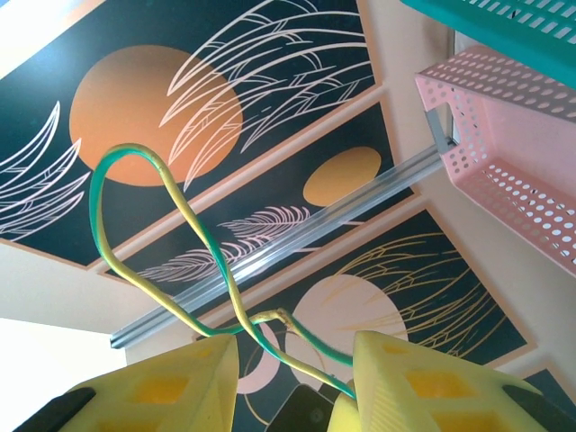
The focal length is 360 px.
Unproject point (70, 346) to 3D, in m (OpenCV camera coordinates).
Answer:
(-0.488, 0.284, 0.791)

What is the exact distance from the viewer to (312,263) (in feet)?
2.673

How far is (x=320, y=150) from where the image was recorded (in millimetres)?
654

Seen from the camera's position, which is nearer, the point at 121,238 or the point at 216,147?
the point at 216,147

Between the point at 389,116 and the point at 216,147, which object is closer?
the point at 216,147

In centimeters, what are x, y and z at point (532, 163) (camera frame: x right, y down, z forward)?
(34.1, -7.9, 49.1)

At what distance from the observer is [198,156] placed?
554 millimetres

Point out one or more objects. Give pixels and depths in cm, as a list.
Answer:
- pink basket (513, 172): 52.9 cm

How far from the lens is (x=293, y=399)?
231 millimetres

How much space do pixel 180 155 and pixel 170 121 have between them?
63 millimetres

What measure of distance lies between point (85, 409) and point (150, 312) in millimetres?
912

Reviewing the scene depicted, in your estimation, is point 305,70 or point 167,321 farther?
point 167,321

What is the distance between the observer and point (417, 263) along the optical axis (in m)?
0.728

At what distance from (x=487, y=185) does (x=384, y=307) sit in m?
0.309

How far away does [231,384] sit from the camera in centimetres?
8.6

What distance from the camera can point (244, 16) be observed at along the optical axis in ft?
1.357

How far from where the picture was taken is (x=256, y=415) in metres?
0.728

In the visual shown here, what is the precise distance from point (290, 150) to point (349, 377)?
0.450 metres
